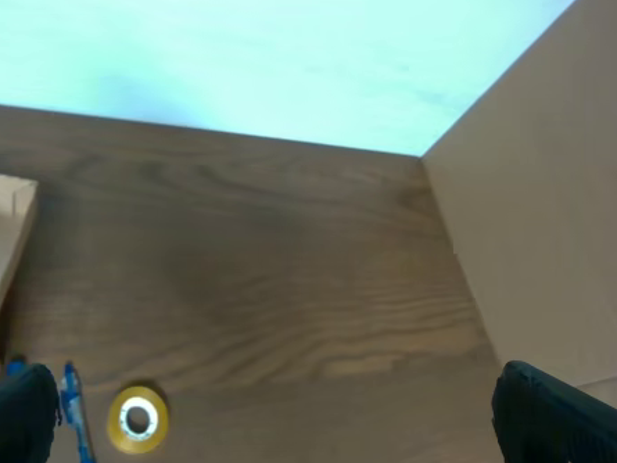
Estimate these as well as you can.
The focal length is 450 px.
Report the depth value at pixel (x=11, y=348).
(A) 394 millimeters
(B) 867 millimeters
A
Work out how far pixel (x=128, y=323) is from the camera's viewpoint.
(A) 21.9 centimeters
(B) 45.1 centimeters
B
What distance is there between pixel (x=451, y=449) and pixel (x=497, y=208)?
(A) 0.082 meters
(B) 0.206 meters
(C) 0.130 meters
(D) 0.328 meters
D
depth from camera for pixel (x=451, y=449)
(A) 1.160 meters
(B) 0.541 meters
B
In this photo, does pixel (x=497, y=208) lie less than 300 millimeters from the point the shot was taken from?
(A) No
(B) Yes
A
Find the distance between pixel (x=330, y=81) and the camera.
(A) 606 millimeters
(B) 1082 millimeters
A
